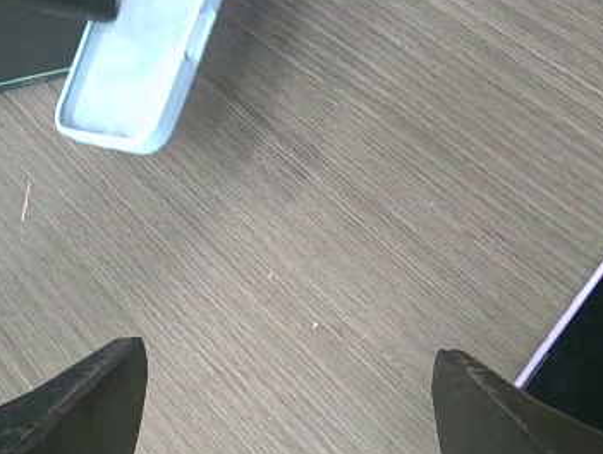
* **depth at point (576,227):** 11.1in.
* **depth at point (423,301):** 11.8in.
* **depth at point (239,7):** 14.5in.
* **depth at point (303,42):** 13.7in.
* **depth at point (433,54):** 12.6in.
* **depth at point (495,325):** 11.2in.
